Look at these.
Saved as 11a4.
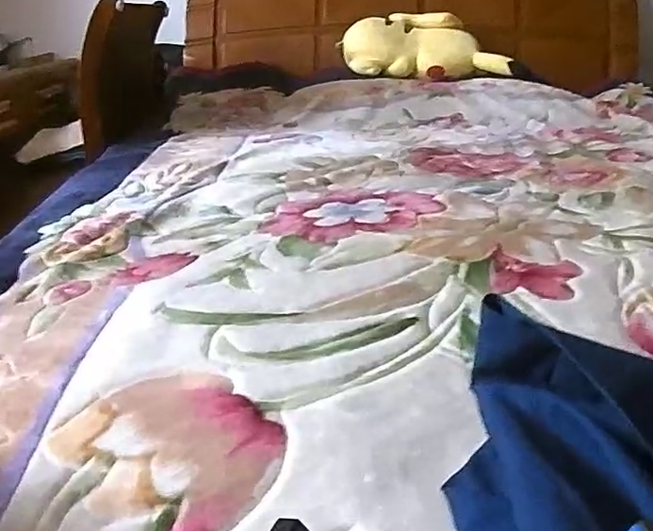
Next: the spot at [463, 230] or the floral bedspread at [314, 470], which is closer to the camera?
floral bedspread at [314, 470]

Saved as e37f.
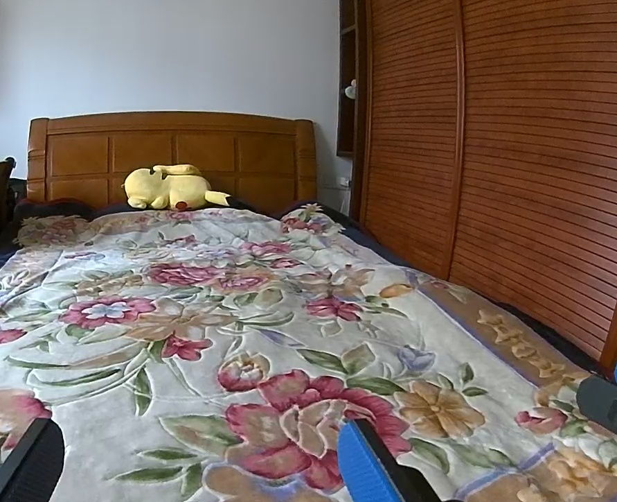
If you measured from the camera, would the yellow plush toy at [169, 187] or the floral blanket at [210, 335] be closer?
floral blanket

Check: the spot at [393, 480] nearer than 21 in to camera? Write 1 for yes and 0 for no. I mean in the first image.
1

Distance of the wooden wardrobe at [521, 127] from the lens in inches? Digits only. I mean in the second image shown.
40.2

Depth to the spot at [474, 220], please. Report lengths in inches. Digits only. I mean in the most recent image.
49.1

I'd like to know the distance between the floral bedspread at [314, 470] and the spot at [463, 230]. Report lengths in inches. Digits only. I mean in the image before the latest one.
14.5

